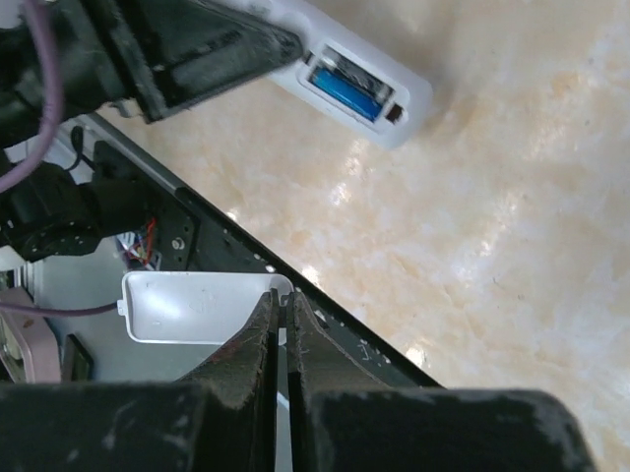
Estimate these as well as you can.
How far into the scene is the thin white battery cover @ x=192, y=307, counting from the camera? Answer: 5.9 inches
How far into the scene is the blue battery @ x=348, y=88, counting from the camera? Answer: 9.3 inches
How far into the scene is pixel x=334, y=374, counting from the camera? Answer: 3.1 inches
How far into the scene is pixel x=41, y=340, counting from the camera? Answer: 29.3 inches
